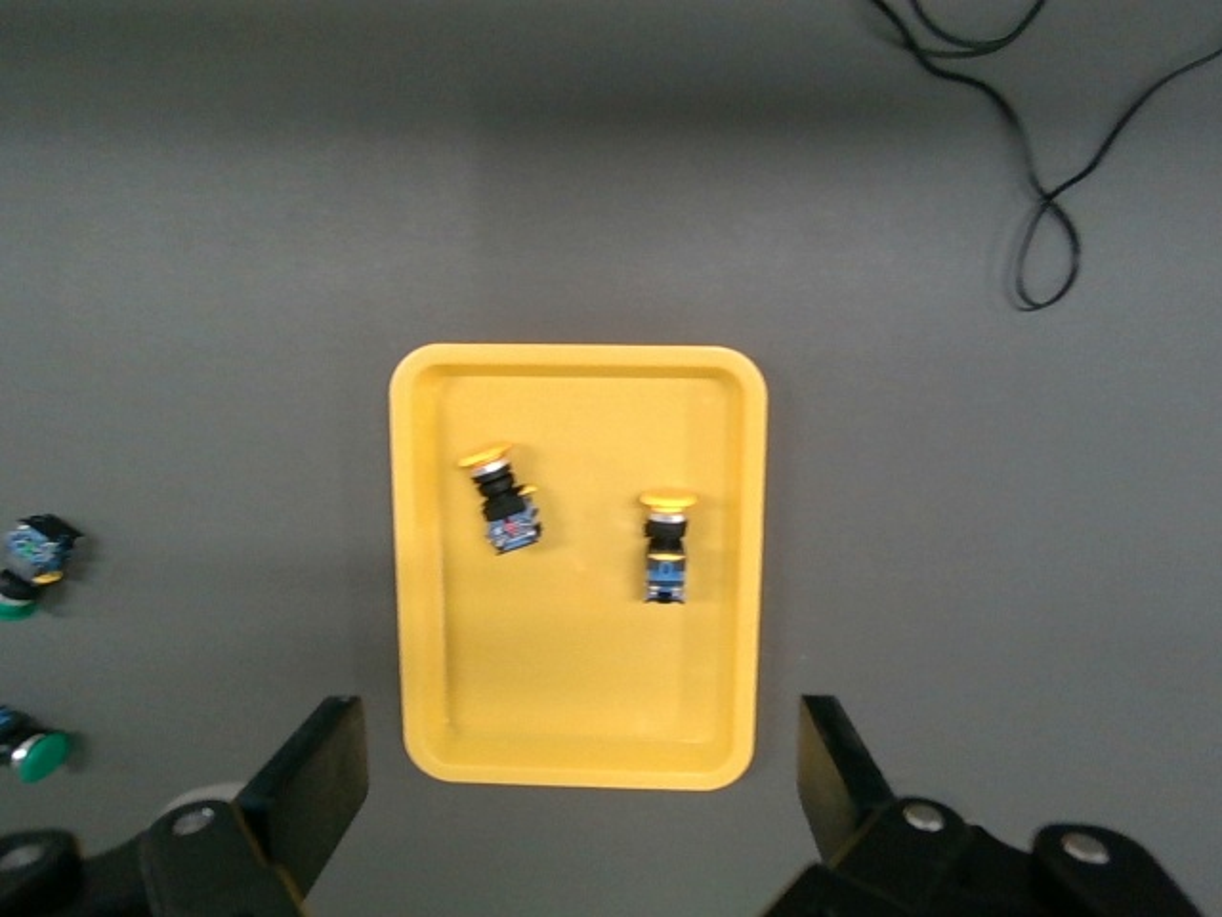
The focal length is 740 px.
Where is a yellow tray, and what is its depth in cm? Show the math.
Location: (545, 677)
Edges: (574, 783), (578, 345)
Apparent size = √((578 − 574)² + (783 − 345)²) = 438 px
Physical size ≈ 33.3 cm
Distance from the camera = focal length × physical size ÷ apparent size = 740 × 33.3 ÷ 438 = 56.3 cm
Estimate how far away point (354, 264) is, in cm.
54.3
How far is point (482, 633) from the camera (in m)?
0.579
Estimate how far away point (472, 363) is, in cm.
52.5
